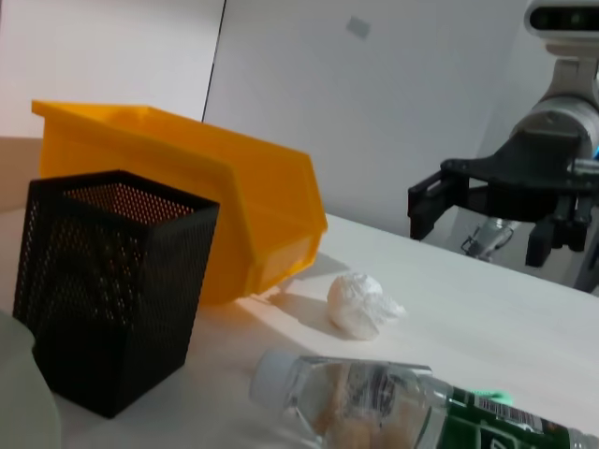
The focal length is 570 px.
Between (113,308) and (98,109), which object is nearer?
(113,308)

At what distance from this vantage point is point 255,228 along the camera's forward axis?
51.6 cm

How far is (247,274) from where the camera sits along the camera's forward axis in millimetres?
393

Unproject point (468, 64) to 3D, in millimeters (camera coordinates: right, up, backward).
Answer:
(231, 215, -757)

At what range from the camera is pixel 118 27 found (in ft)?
2.00

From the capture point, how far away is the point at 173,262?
296 millimetres

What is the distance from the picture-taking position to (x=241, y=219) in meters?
0.38

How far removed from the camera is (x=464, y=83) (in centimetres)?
76.3

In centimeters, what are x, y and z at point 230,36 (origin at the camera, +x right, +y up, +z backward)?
(-9.0, 27.4, -82.7)

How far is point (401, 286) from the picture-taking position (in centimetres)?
58.4

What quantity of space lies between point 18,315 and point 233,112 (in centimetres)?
59.0

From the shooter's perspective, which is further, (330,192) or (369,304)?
(330,192)

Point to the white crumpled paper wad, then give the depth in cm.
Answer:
(361, 304), 43.4 cm

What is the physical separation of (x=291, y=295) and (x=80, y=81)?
12.10 inches

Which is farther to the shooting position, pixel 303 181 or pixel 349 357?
pixel 303 181

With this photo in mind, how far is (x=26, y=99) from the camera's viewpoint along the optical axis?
0.52 metres

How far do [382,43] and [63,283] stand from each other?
0.61 metres

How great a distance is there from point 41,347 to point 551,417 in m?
0.33
